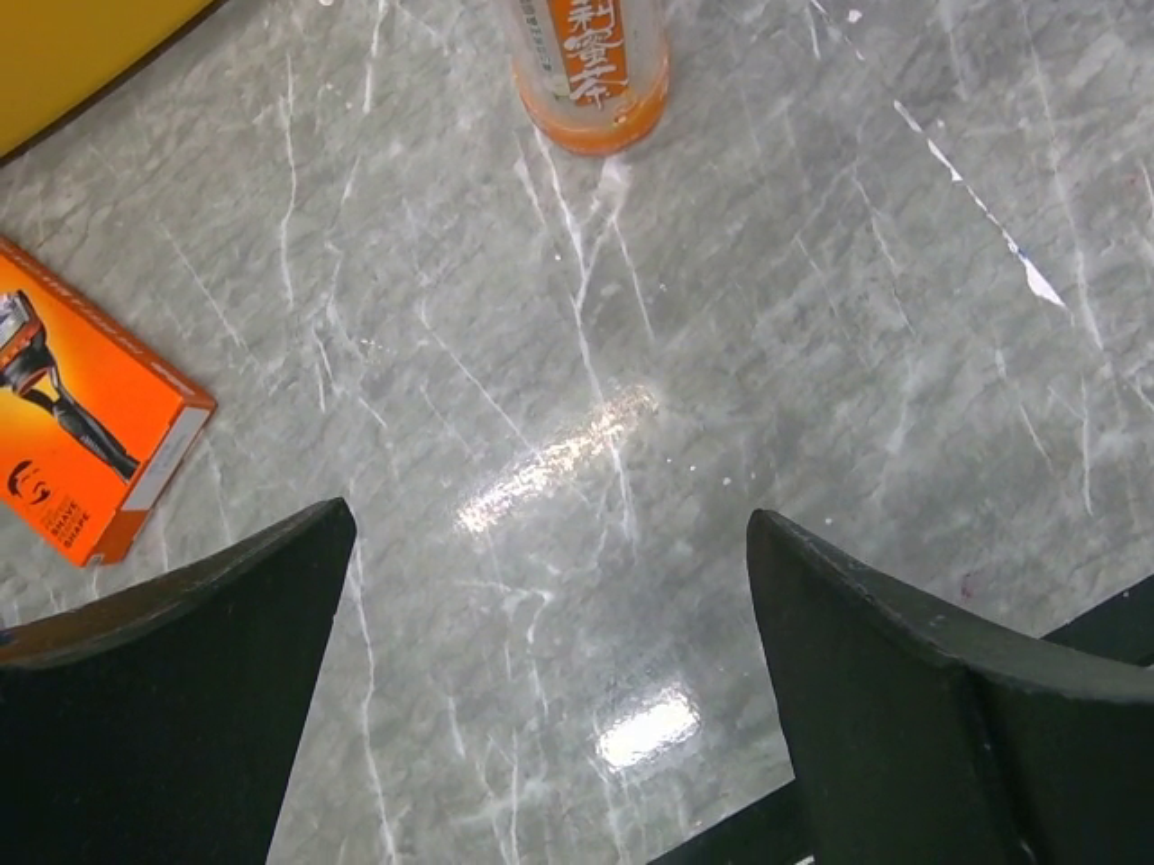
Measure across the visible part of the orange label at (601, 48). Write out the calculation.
Real size ~ 2.2 cm
Endpoints: (562, 56), (624, 45)
Apparent size = sqrt((624 - 562)**2 + (56 - 45)**2) = 63 px
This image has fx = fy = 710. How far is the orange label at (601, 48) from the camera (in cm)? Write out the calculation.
Distance from the camera = focal length * real size / apparent size = 710 * 2.2 / 63 = 24.8 cm
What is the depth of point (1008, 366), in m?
0.282
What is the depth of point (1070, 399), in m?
0.277
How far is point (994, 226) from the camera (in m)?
0.287
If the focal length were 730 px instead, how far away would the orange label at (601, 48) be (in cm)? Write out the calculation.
Distance from the camera = focal length * real size / apparent size = 730 * 2.2 / 63 = 25.5 cm
